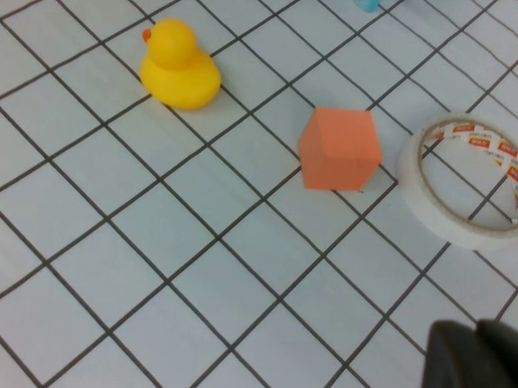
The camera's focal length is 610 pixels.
How much jaw opening does the yellow duck seen at (x=180, y=73) require (m)? Approximately 0.040 m
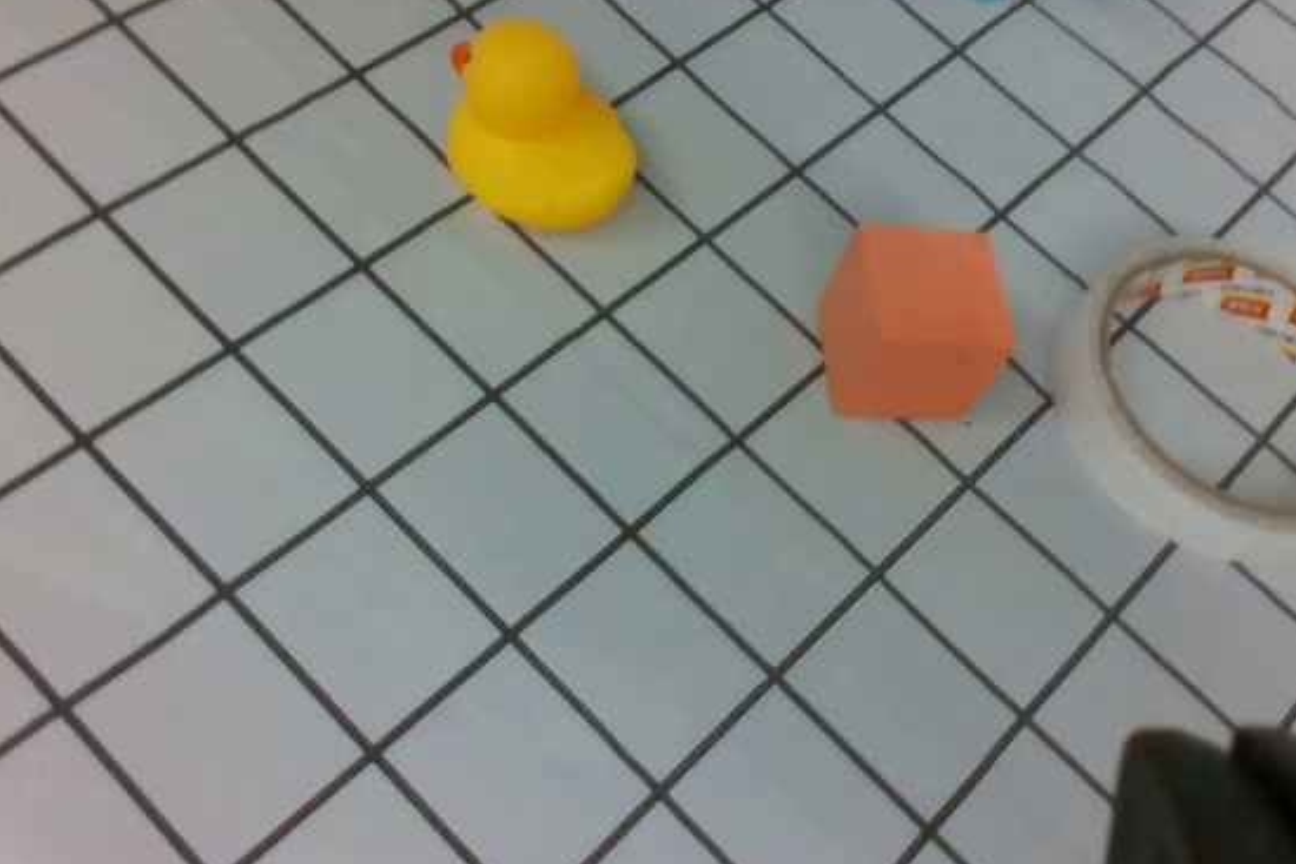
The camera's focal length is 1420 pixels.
How much jaw opening does the orange block seen at (x=915, y=316) require (m)? Approximately 0.052 m
